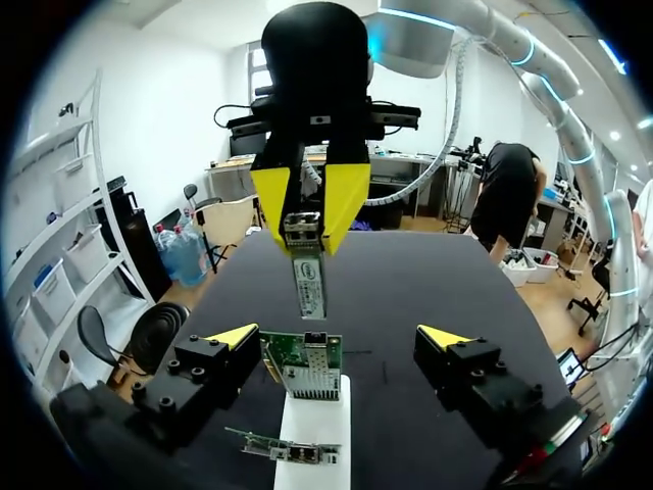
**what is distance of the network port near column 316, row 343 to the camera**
Its depth is about 13.7 centimetres.

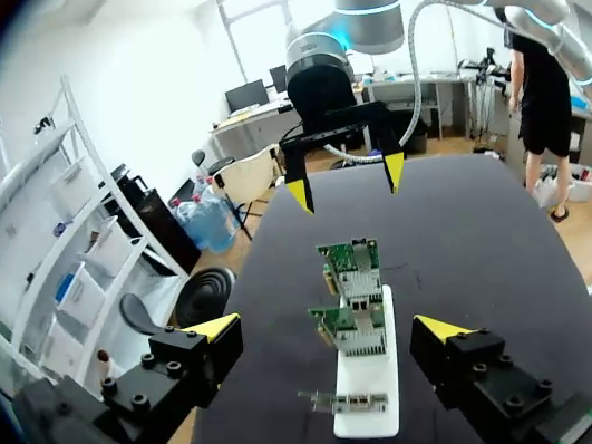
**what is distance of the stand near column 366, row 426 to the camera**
Its depth is about 19.1 centimetres.

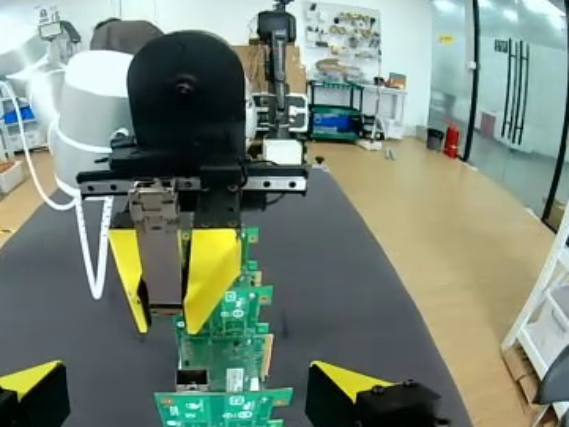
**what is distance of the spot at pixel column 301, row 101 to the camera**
Its depth is about 302.4 centimetres.

